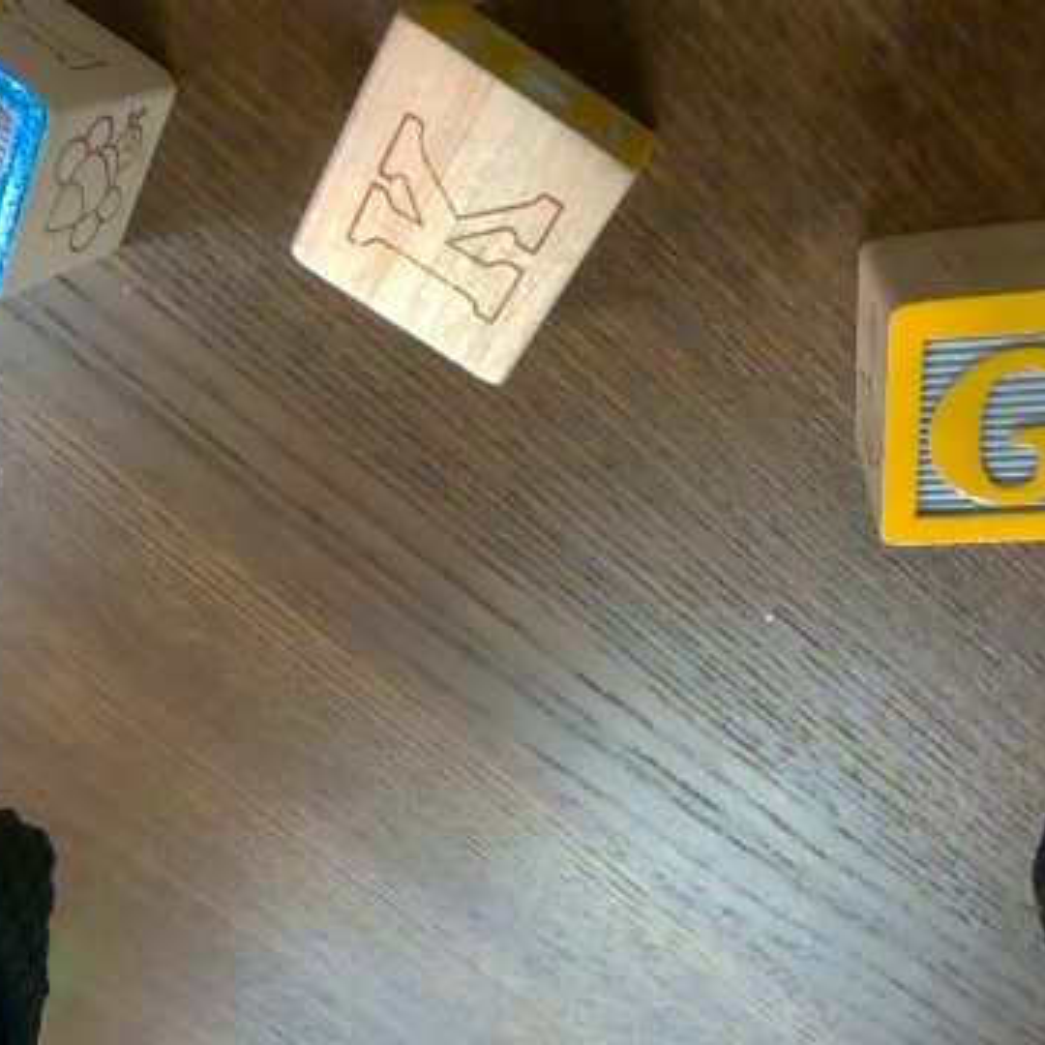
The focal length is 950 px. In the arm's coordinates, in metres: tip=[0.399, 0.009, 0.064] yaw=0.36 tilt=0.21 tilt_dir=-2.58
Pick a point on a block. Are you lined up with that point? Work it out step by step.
Block: at (486, 164)
Where the gripper would land: (597, 529)
Gap right in the picture: about -0.011 m
Gap up in the picture: about 0.061 m
Picture right, in the arm's axes = (cos(yaw), sin(yaw)) = (cos(0.36), sin(0.36)) = (0.936, 0.352)
Picture up, in the arm's axes = (-sin(yaw), cos(yaw)) = (-0.352, 0.936)
Move = gap right * picture right + gap up * picture up = -0.011 * (0.936, 0.352) + 0.061 * (-0.352, 0.936) = (-0.032, 0.053) m
Target = tip + move = (0.399, 0.009) + (-0.032, 0.053) = (0.367, 0.062) m
Length of the move = sqrt((-0.032)^2 + 0.053^2) = 0.062 m
Lined up (within 0.02 m)? 0.062 >= 0.02, so no
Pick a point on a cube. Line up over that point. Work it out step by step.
Cube: at (1026, 320)
Where the gripper would land: (597, 529)
Gap right in the picture: about 0.049 m
Gap up in the picture: about 0.047 m
Picture right, in the arm's axes = (cos(yaw), sin(yaw)) = (cos(0.36), sin(0.36)) = (0.936, 0.352)
Picture up, in the arm's axes = (-sin(yaw), cos(yaw)) = (-0.352, 0.936)
Move = gap right * picture right + gap up * picture up = 0.049 * (0.936, 0.352) + 0.047 * (-0.352, 0.936) = (0.029, 0.061) m
Target = tip + move = (0.399, 0.009) + (0.029, 0.061) = (0.428, 0.070) m
Length of the move = sqrt(0.029^2 + 0.061^2) = 0.068 m
Lined up already (within 0.02 m)? 0.068 >= 0.02, so no
